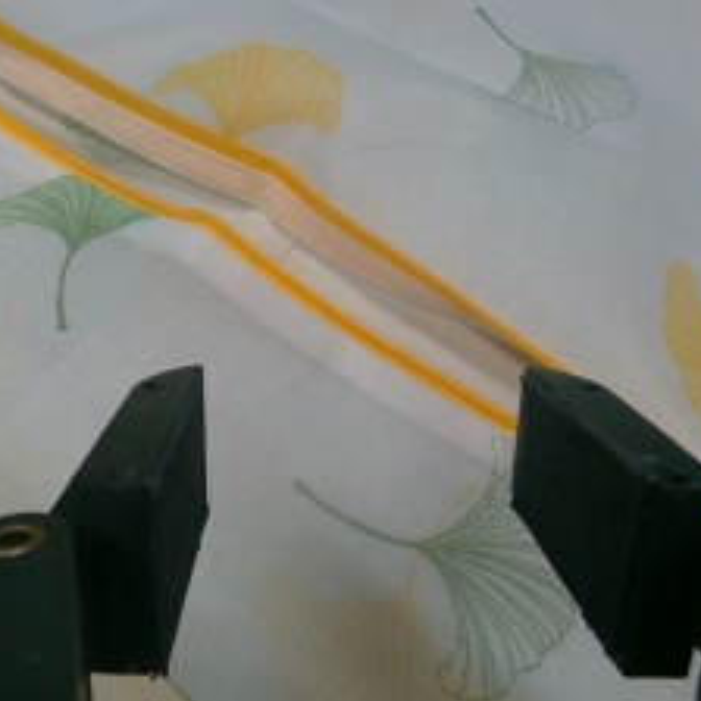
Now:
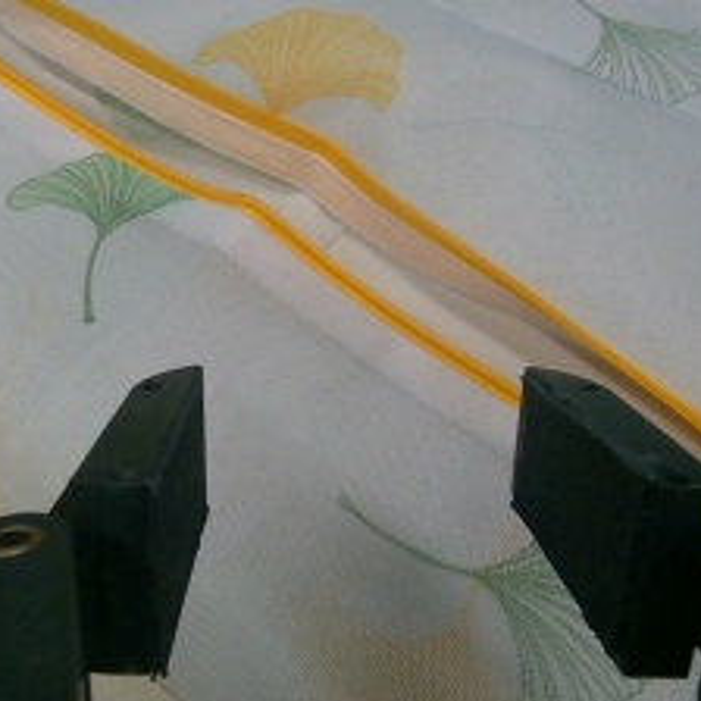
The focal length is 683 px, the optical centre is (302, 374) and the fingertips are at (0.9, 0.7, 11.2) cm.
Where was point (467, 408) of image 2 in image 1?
[409, 400]
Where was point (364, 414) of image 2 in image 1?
[317, 408]
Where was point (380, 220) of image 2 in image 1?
[328, 234]
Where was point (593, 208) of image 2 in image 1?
[515, 220]
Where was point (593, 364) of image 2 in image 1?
[516, 357]
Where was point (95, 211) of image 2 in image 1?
[65, 228]
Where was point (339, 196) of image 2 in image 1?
[290, 212]
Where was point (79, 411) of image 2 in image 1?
[57, 411]
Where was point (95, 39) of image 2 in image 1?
[60, 69]
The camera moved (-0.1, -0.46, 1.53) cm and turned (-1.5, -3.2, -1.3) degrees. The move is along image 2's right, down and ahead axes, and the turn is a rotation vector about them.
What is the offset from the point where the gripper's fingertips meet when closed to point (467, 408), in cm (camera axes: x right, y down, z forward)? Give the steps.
Match in image 1: (409, 400)
Lens distortion: small
Corrected for the turn = (409, 400) rotated by (1.5, 3.2, 1.3) degrees = (448, 385)
Disparity in y = 385 - 408 = -23 px
Pixels from centre = 385 - 374 = 11 px
Depth = (focal length * move down - pixels from centre * move ahead) / disparity = (683 * (-0.46) - 11 * 1.53) / (-23) = (-314.18 - 16.83) / (-23) = -331.01 / (-23) = 14.4 cm
Right of the camera = (x - centre x) * depth / focal length = (467 - 302) * 14.4 / 683 = 3.5 cm
Down from the camera = (y - centre y) * depth / focal length = (408 - 374) * 14.4 / 683 = 0.7 cm
From the fingertips = (right, down, depth) - fingertips = (3.5, 0.7, 14.4) - (0.9, 0.7, 11.2) = (2.6, 0.0, 3.2) cm
Between the fingers? no
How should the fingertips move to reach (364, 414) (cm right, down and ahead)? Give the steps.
Match in image 1: (317, 408)
Lens distortion: small
Corrected for the turn = (317, 408) rotated by (1.5, 3.2, 1.3) degrees = (355, 391)
Disparity in y = 391 - 414 = -23 px
Pixels from centre = 391 - 374 = 17 px
Depth = (focal length * move down - pixels from centre * move ahead) / disparity = (683 * (-0.46) - 17 * 1.53) / (-23) = (-314.18 - 26.01) / (-23) = -340.19 / (-23) = 14.8 cm
Right of the camera = (x - centre x) * depth / focal length = (364 - 302) * 14.8 / 683 = 1.3 cm
Down from the camera = (y - centre y) * depth / focal length = (414 - 374) * 14.8 / 683 = 0.9 cm
From the fingertips = (right, down, depth) - fingertips = (1.3, 0.9, 14.8) - (0.9, 0.7, 11.2) = (0.4, 0.2, 3.6) cm
Between the fingers? no
